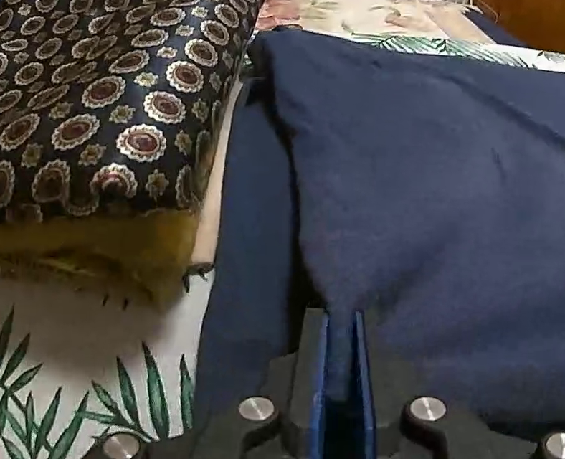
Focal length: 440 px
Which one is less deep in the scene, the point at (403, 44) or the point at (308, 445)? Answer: Looking at the point at (403, 44) and the point at (308, 445), the camera sits closer to the point at (308, 445).
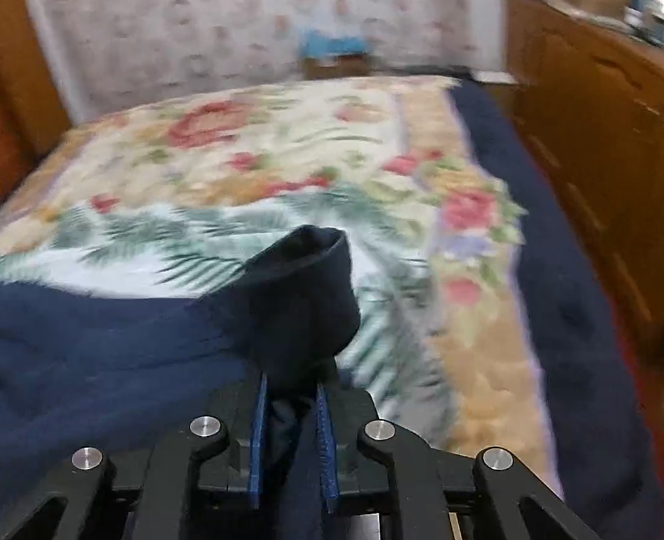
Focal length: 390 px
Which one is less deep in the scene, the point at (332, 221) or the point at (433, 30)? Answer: Looking at the point at (332, 221) and the point at (433, 30), the camera sits closer to the point at (332, 221).
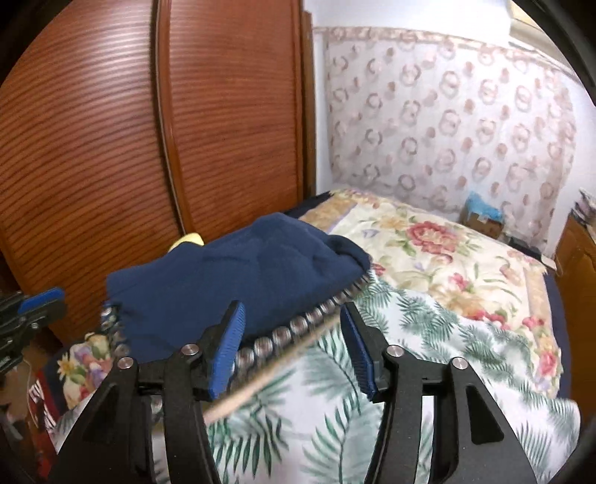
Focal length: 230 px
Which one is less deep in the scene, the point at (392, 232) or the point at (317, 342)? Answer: Looking at the point at (392, 232) and the point at (317, 342), the camera sits closer to the point at (317, 342).
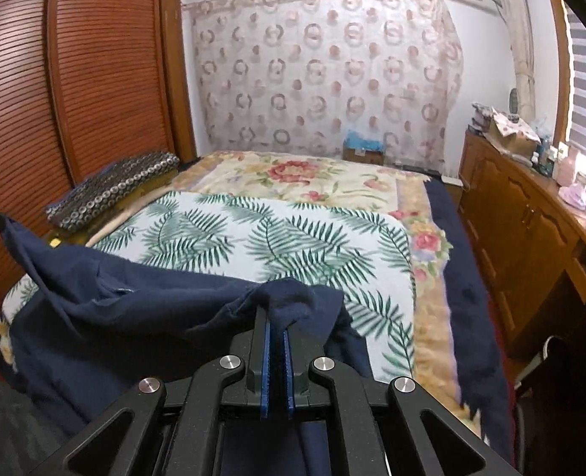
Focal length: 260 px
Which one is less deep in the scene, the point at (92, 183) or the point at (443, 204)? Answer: Looking at the point at (92, 183) and the point at (443, 204), the camera sits closer to the point at (92, 183).
